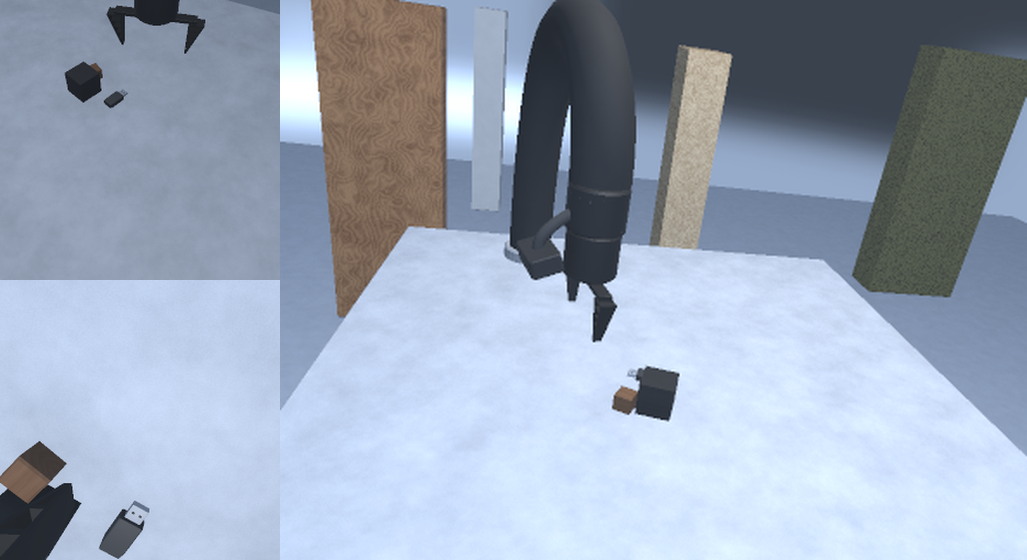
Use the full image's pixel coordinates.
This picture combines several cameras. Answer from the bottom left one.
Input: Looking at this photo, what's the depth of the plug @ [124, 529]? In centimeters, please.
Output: approx. 17.7 cm
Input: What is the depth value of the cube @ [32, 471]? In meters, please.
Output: approx. 0.157 m
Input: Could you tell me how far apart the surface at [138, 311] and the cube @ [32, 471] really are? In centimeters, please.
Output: approx. 10.8 cm
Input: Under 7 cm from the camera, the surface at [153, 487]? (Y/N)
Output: N
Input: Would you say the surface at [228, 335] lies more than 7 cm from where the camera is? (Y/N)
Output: Y
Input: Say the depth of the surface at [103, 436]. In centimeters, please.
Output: approx. 16.6 cm
